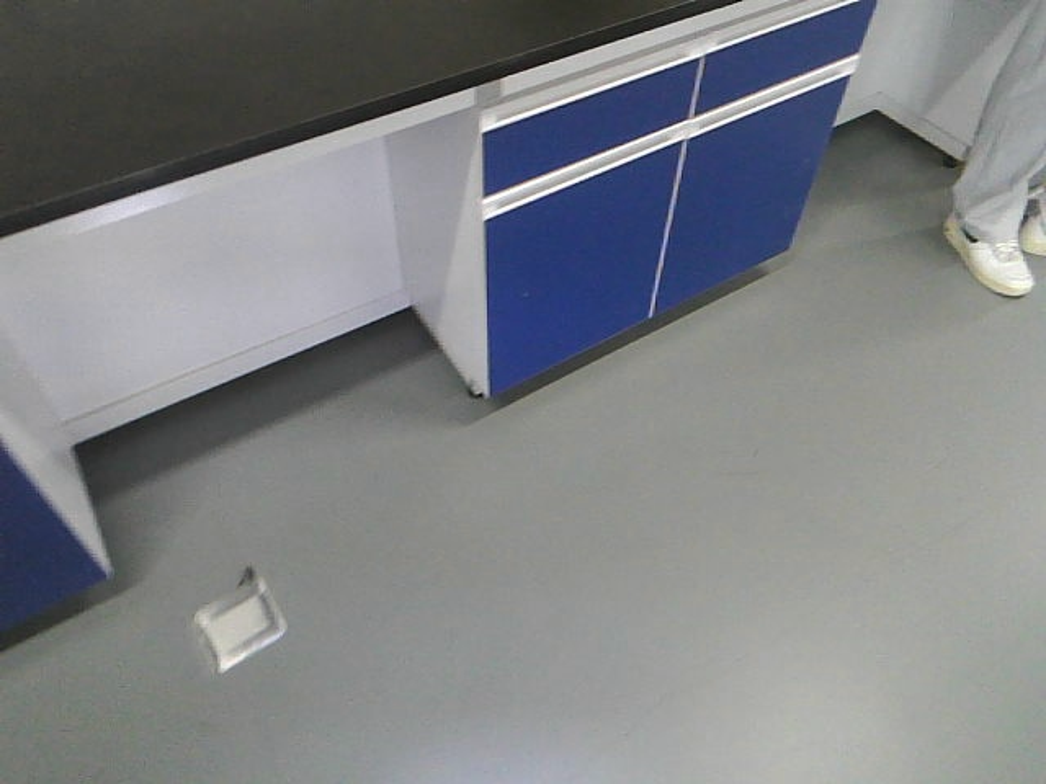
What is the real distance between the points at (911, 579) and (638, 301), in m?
0.697
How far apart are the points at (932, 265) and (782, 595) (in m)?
0.976
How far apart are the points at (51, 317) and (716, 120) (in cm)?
116.3
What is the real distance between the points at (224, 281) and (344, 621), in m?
0.653
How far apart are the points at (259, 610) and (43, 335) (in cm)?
58.6
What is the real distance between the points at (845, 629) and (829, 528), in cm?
19.6
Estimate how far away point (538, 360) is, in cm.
154.1
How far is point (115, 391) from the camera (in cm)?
152.4
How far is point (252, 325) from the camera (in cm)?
158.1
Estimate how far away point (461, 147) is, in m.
1.173
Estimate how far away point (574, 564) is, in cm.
140.2
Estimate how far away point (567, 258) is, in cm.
138.4
